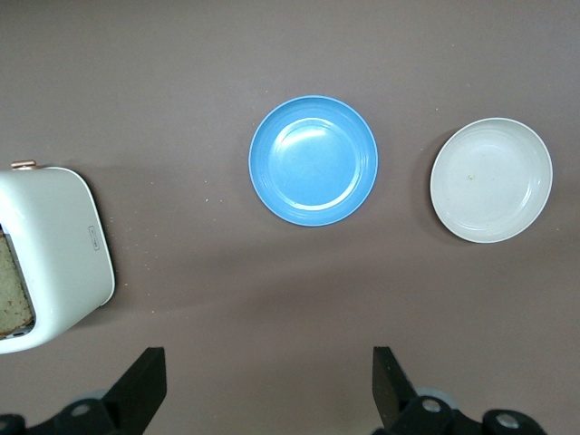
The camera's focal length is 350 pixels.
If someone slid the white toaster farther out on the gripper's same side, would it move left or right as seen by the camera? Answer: left
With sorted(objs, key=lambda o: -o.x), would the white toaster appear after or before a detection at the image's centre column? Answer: after
